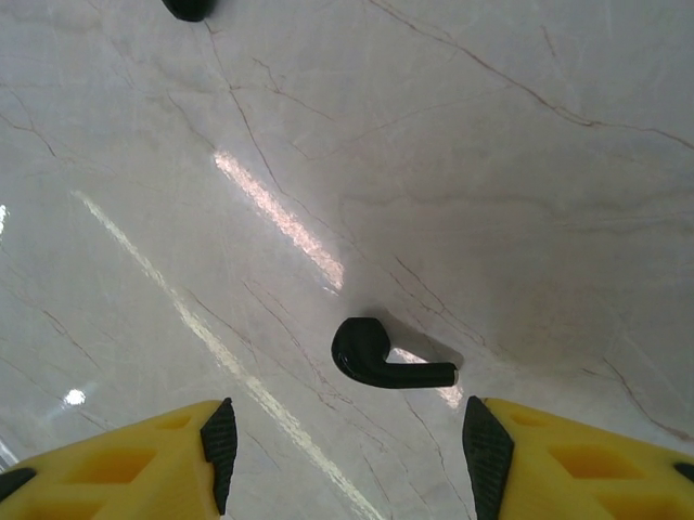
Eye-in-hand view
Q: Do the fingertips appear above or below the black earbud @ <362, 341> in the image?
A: In the image, the fingertips are below the black earbud @ <362, 341>.
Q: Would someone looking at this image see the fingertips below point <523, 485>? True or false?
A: False.
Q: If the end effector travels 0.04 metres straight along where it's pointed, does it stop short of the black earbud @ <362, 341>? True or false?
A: False.
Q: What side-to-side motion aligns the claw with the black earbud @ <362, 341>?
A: 0.004 metres right or so.
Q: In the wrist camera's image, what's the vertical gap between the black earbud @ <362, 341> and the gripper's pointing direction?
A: About 0.005 metres up.
